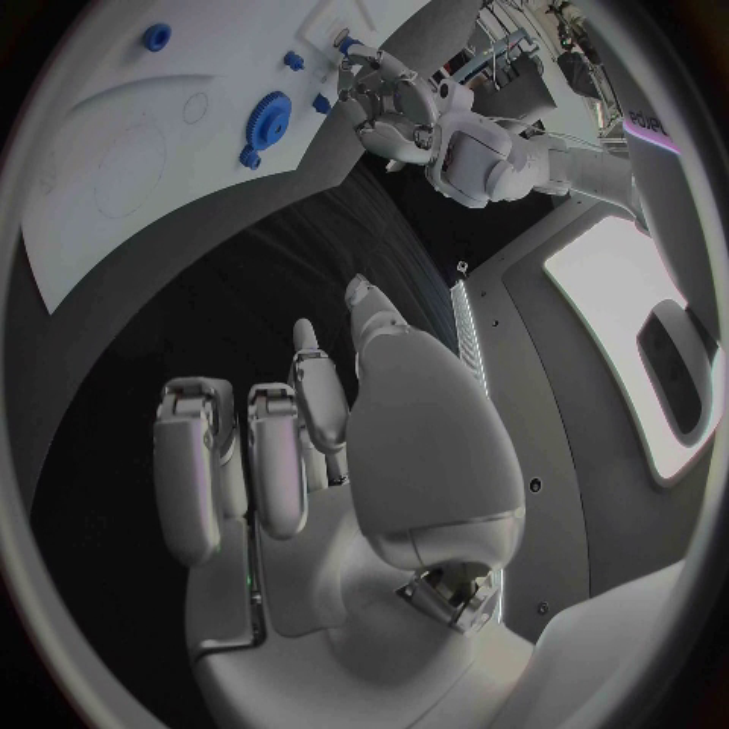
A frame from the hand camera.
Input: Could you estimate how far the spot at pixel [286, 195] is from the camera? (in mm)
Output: 387 millimeters
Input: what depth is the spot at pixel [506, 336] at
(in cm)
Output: 184.0 centimeters
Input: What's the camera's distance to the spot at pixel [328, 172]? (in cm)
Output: 49.5 centimeters
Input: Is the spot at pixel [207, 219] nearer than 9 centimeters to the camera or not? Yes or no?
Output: no
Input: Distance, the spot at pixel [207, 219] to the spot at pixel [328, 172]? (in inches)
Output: 16.6 inches
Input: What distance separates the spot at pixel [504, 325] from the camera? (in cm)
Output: 192.0 centimeters
